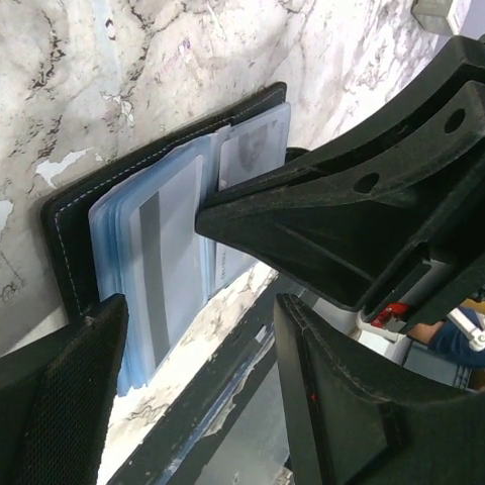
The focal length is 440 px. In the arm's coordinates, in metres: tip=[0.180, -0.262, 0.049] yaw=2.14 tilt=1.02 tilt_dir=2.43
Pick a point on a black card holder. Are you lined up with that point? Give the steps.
Black card holder: pixel (67, 239)
Spot straight below the gripper: (137, 274)
Gap right in the image ≈ -0.020 m
Gap up in the image ≈ 0.024 m
Image right, in the arm's axes = (cos(yaw), sin(yaw)) = (cos(2.14), sin(2.14)) = (-0.539, 0.842)
Image up, in the arm's axes = (-sin(yaw), cos(yaw)) = (-0.842, -0.539)
Move = gap right × image right + gap up × image up = -0.020 × (-0.539, 0.842) + 0.024 × (-0.842, -0.539) = (-0.009, -0.030) m
New position = tip + move = (0.180, -0.262) + (-0.009, -0.030) = (0.171, -0.292) m
Distance to move = √((-0.009)² + (-0.030)²) = 0.031 m
Lined up (within 0.02 m)? 0.031 ≥ 0.02, so no
